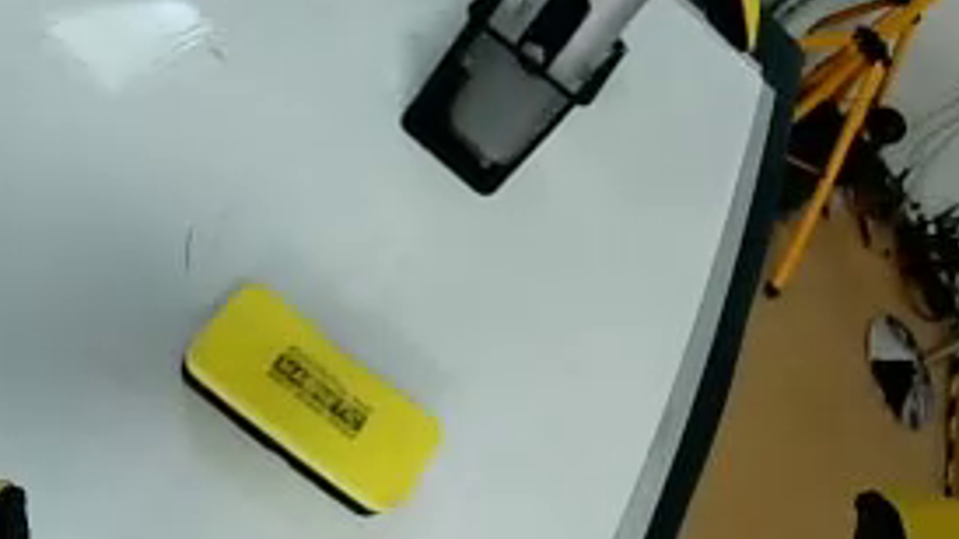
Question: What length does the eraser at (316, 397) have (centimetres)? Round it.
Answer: 11cm

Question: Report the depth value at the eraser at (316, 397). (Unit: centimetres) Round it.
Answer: 29cm

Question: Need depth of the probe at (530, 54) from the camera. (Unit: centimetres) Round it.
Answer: 37cm

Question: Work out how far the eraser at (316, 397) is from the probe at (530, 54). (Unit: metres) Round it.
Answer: 0.20m

